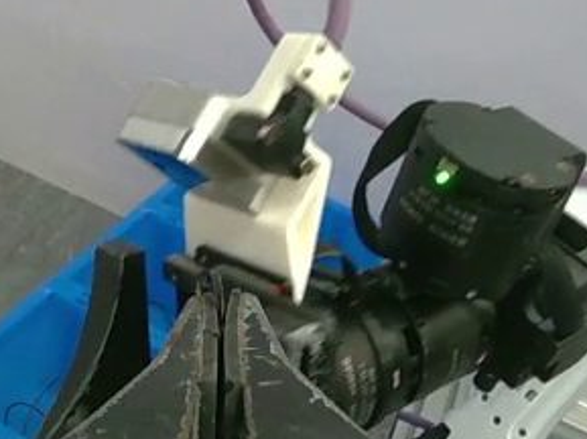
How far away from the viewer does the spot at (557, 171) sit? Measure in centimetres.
28.5 centimetres

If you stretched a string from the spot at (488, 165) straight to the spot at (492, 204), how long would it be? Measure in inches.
0.5 inches

